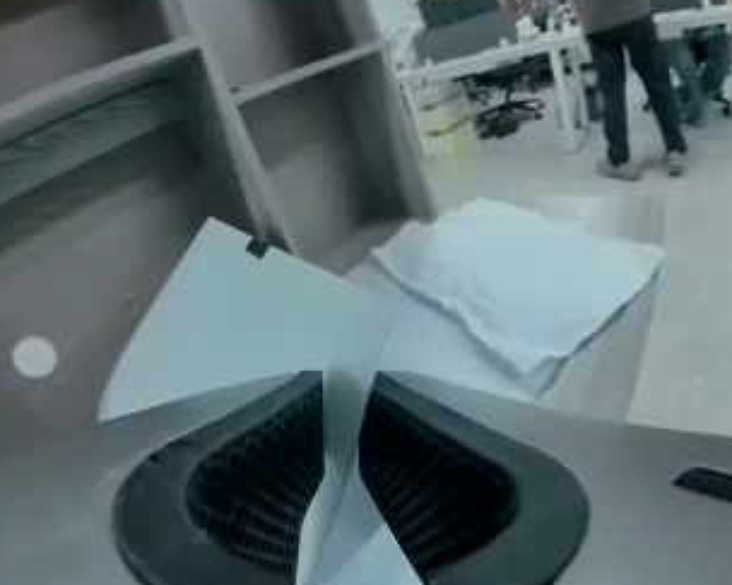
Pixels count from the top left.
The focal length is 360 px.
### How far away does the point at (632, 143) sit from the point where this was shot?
Roughly 198.2 cm

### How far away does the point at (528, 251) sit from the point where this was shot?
Roughly 42.2 cm

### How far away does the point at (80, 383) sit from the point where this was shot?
Roughly 37.8 cm

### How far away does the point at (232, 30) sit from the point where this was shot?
Roughly 38.9 cm

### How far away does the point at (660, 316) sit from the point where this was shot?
Roughly 29.5 cm

